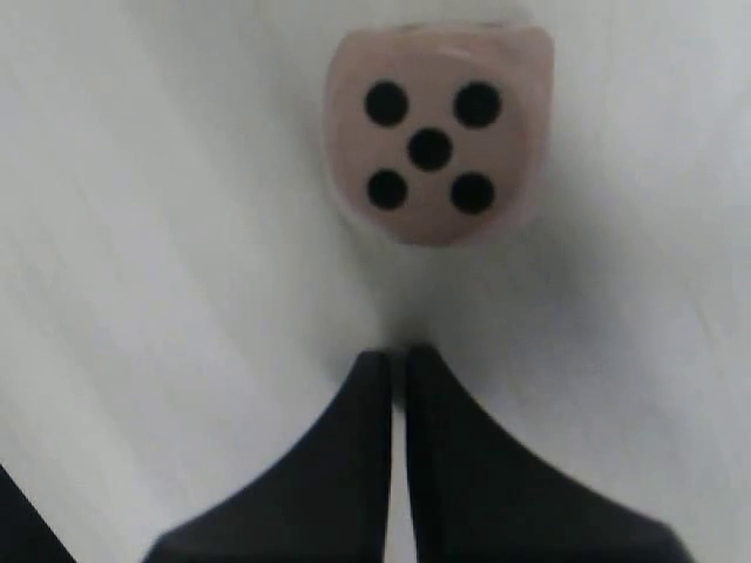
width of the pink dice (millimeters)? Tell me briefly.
Roughly 30 millimeters.

